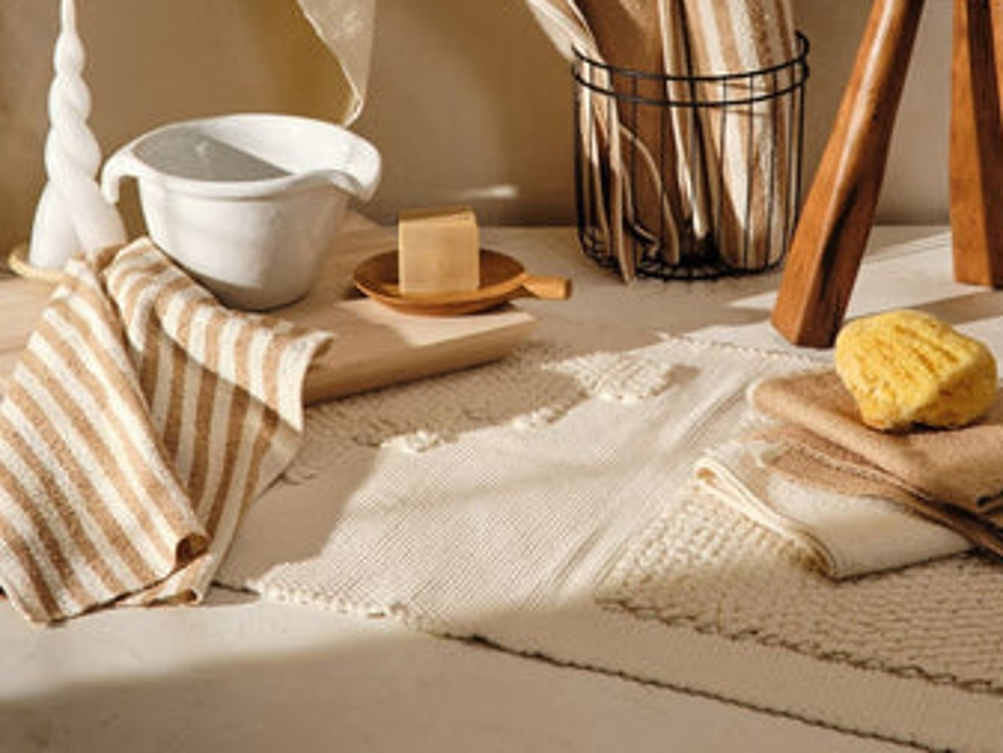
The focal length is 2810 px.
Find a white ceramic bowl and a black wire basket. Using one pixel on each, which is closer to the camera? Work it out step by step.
White ceramic bowl: pixel (248, 197), depth ≈ 247.4 cm
Black wire basket: pixel (689, 168), depth ≈ 273.8 cm
Compare the depths: 247.4 < 273.8
Closer: white ceramic bowl
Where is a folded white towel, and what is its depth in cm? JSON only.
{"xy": [822, 516], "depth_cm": 225.8}
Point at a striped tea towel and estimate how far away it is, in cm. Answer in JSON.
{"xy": [733, 10], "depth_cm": 270.0}
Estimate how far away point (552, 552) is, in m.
2.25
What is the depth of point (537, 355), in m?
2.57
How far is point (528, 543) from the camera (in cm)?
226.4
